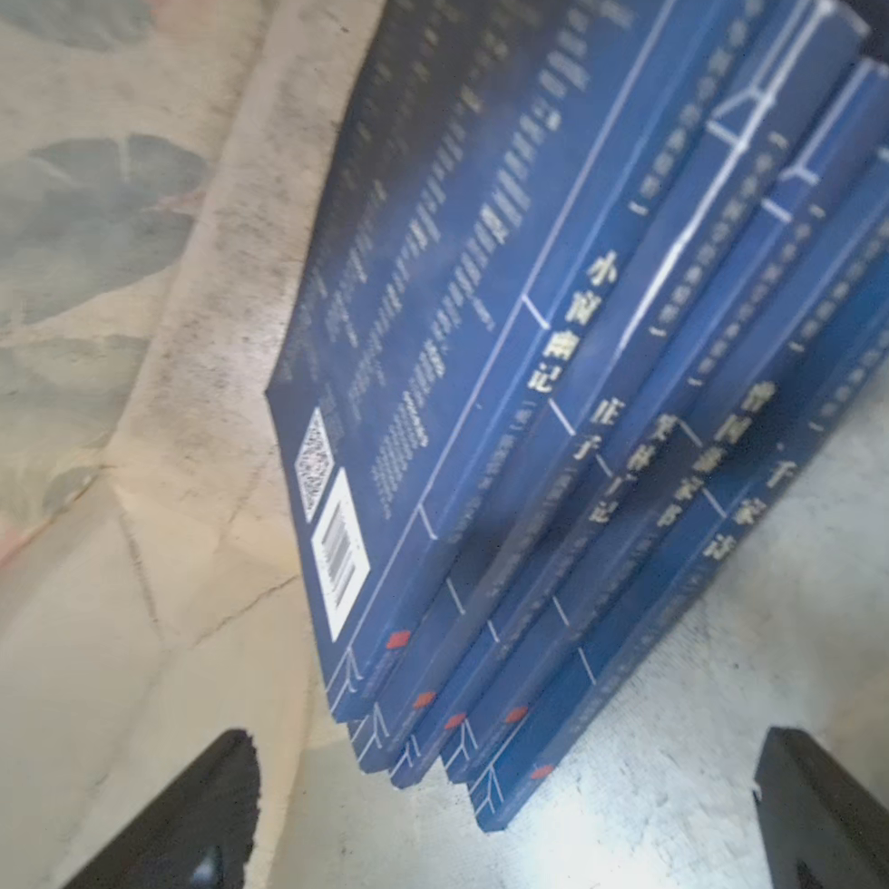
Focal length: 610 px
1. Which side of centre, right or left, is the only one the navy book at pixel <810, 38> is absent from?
left
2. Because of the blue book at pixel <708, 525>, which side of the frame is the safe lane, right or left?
left
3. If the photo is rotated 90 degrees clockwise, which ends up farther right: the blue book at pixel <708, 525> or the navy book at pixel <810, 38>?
the navy book
